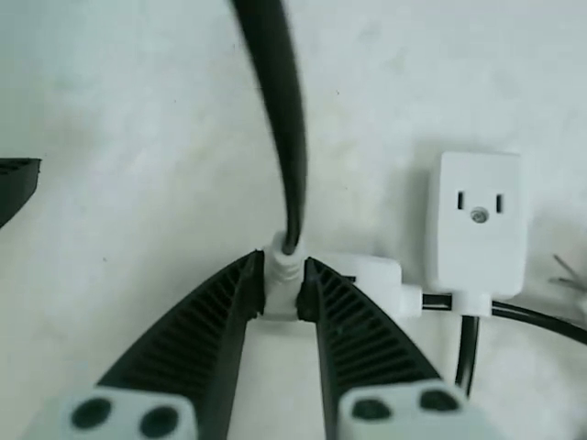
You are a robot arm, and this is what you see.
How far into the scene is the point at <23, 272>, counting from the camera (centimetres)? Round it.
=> 16 centimetres
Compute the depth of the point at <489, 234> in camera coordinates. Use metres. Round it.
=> 0.14 metres
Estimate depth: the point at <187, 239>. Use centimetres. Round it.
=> 16 centimetres
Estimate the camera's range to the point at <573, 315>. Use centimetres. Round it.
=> 13 centimetres
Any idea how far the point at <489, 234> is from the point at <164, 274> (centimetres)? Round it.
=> 11 centimetres
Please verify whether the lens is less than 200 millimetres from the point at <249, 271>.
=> yes
